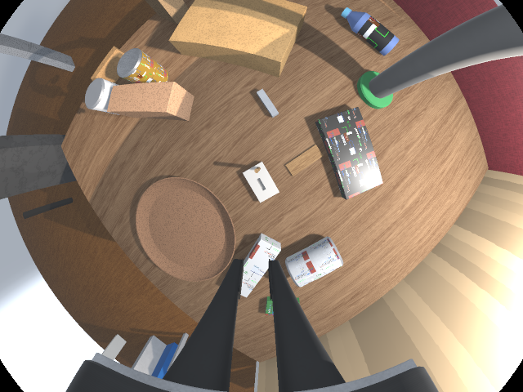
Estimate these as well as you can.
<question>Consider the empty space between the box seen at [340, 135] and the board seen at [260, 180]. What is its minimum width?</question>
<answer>12.5cm.</answer>
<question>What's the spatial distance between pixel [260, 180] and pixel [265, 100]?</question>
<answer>16.4cm.</answer>
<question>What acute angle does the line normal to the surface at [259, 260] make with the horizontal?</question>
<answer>90°.</answer>
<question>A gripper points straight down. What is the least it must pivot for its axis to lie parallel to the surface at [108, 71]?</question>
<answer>0°.</answer>
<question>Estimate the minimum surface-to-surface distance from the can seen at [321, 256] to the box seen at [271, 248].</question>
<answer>2.2cm.</answer>
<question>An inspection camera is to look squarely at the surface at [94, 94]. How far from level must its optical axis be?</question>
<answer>90°.</answer>
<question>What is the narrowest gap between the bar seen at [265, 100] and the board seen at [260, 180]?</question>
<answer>9.4cm.</answer>
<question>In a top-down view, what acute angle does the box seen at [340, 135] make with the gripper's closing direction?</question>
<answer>66°.</answer>
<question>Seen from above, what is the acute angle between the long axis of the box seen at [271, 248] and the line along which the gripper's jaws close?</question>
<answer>62°.</answer>
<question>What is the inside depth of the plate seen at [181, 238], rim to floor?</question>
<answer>2.1cm.</answer>
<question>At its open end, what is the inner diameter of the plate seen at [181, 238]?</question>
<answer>25.6cm.</answer>
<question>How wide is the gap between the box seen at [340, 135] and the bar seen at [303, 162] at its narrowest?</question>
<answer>1.1cm.</answer>
